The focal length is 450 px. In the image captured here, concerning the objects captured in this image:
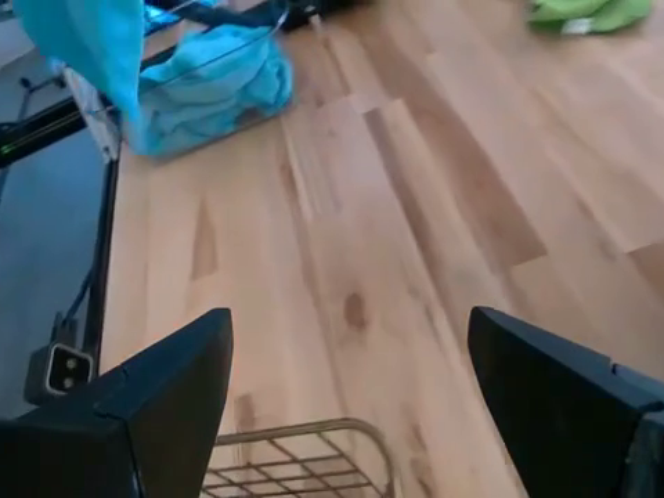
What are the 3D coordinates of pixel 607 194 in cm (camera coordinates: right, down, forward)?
(21.3, -4.2, 35.2)

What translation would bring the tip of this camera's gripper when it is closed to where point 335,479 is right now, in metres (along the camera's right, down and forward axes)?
(-0.004, 0.138, 0.194)

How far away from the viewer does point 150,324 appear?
16.74 inches

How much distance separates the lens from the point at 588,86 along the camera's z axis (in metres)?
0.413

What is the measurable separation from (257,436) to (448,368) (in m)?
0.149

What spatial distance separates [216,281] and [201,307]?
2.9 centimetres

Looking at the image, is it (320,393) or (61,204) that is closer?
(320,393)

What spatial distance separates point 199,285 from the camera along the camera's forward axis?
432 mm

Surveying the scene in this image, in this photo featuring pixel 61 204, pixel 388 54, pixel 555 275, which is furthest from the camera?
pixel 61 204

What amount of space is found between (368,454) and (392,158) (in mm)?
268

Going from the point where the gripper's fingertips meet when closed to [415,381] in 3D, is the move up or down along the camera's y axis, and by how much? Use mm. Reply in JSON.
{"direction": "down", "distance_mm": 76}

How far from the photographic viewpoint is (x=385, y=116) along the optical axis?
475 mm

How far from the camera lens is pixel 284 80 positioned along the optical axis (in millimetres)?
519

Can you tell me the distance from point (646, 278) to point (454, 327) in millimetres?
132

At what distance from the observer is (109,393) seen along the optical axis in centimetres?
6.3

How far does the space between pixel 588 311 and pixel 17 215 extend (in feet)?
8.404

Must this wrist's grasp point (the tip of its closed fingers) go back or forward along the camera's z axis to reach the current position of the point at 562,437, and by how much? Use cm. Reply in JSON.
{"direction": "back", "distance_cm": 3.5}

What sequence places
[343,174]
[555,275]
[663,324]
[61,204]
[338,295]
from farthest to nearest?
[61,204]
[343,174]
[338,295]
[555,275]
[663,324]

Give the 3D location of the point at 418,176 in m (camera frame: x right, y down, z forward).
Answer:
(0.080, -0.067, 0.419)

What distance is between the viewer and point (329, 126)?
1.620ft

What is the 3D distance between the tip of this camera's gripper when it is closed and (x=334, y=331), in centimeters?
25.7

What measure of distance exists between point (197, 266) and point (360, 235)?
169 millimetres

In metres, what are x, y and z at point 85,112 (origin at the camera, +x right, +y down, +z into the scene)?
(-0.329, -0.181, 0.580)

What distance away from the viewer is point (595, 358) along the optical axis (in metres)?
0.078

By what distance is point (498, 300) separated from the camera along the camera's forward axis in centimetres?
33.5

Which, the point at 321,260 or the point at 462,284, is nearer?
the point at 462,284

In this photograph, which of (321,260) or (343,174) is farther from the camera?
(343,174)
